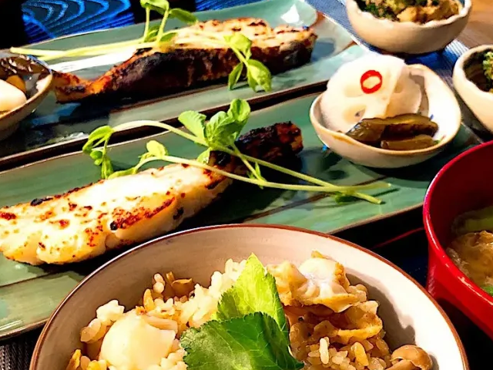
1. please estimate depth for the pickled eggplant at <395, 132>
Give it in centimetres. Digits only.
41.6
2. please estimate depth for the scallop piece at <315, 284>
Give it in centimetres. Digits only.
29.1
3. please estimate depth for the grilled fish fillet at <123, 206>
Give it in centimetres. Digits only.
37.2
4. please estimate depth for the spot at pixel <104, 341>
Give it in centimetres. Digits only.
28.2
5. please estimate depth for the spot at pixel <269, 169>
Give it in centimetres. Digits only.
41.2
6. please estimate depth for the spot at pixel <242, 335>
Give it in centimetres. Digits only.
26.3
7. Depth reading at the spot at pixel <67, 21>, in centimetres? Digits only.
51.4
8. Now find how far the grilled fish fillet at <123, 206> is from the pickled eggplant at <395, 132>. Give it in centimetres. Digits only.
11.9
